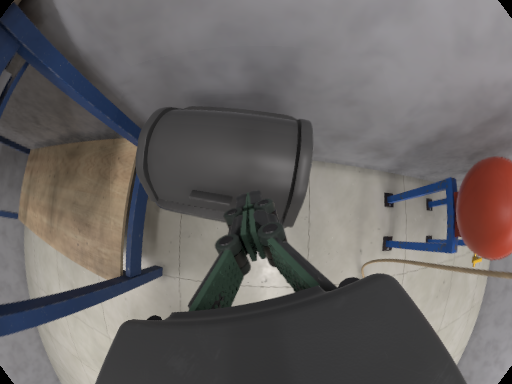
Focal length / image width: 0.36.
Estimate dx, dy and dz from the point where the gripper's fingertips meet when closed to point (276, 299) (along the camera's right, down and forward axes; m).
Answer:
(0.010, 0.015, -0.120)

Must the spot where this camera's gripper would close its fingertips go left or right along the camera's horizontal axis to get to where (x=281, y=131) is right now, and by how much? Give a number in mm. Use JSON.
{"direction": "right", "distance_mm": 46}

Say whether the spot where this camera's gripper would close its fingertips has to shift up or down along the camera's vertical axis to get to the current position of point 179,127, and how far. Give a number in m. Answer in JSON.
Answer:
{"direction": "up", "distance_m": 0.131}

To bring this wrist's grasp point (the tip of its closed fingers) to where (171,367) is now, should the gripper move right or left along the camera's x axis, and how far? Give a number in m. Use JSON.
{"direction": "left", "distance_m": 0.017}

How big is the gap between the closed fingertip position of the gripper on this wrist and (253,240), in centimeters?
5.4

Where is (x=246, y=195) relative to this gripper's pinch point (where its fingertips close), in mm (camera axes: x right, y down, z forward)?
(-5, -14, 5)

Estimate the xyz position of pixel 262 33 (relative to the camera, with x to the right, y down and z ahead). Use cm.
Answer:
(1.1, -26.4, 23.1)

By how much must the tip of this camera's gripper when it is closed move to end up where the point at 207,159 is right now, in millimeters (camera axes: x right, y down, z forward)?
(-74, -70, 121)

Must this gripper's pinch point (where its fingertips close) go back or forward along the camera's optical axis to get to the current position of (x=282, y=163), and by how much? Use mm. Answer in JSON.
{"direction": "forward", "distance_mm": 113}

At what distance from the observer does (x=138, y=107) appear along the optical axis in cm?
45.8

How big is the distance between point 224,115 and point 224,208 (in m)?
0.173

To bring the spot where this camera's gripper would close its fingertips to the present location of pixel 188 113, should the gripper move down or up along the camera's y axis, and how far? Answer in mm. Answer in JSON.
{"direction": "up", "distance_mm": 168}

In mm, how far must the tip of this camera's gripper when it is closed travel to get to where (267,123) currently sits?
192

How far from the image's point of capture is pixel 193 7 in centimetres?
17.4

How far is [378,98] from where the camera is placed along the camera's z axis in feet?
1.082

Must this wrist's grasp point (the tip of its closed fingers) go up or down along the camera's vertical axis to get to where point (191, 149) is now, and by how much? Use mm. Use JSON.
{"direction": "up", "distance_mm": 88}

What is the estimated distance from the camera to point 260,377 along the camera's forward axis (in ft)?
0.078

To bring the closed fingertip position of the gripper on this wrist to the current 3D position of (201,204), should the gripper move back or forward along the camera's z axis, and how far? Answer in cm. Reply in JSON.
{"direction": "forward", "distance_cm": 18.0}

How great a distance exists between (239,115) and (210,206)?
7.08 inches

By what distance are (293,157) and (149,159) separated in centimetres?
25.4
